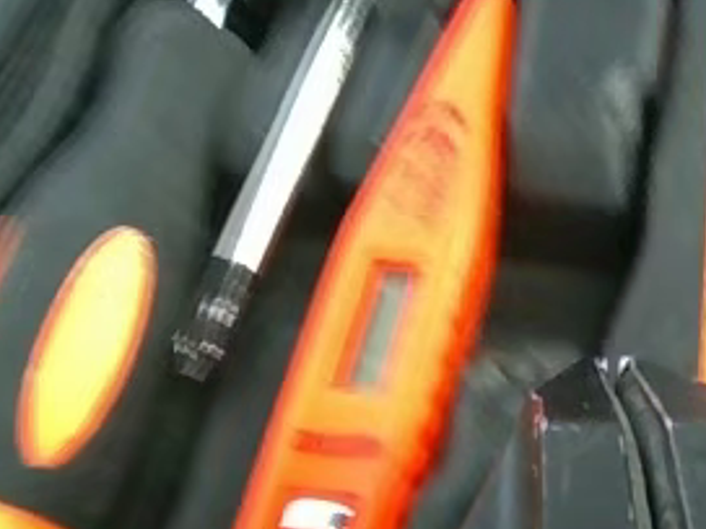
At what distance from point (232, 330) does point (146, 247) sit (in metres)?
0.01

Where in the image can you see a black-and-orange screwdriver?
(42, 392)

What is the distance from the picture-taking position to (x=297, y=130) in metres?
0.14

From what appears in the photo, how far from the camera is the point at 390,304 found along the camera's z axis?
0.391 ft

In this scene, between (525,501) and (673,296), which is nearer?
(525,501)

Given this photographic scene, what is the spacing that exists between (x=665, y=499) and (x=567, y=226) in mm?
68

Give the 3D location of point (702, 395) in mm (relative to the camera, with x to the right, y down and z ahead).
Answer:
(31, 12, 87)

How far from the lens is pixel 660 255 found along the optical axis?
0.382 ft

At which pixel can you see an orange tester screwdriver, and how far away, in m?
[364, 369], 0.115 m

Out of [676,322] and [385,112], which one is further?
[385,112]

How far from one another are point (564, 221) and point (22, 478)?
0.230 feet

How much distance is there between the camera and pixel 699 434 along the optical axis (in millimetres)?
75

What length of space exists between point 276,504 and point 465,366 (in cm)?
2.6

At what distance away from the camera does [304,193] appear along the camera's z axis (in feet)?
0.46

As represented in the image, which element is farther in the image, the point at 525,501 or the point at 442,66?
the point at 442,66

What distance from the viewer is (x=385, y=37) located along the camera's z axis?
0.15m

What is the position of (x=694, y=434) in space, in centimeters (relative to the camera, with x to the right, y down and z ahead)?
(2.6, 1.3, 7.5)

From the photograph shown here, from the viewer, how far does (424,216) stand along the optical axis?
12.5 centimetres

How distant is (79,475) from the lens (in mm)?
116
